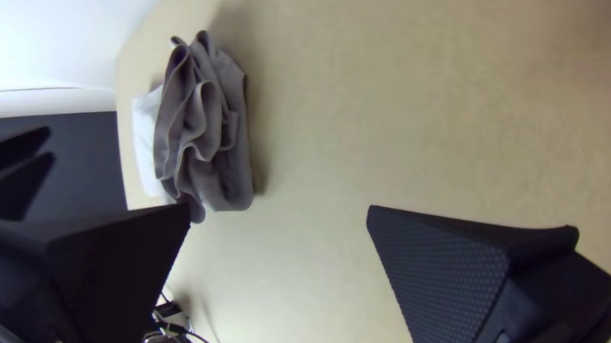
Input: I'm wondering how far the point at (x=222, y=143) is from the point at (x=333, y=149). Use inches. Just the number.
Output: 5.0
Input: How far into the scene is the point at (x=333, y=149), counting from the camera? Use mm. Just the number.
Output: 239
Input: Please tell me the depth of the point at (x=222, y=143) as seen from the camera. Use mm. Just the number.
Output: 297
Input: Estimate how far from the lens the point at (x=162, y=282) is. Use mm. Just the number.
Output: 80
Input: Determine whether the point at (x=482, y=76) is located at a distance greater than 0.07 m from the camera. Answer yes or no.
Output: Yes
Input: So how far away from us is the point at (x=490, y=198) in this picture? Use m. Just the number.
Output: 0.163
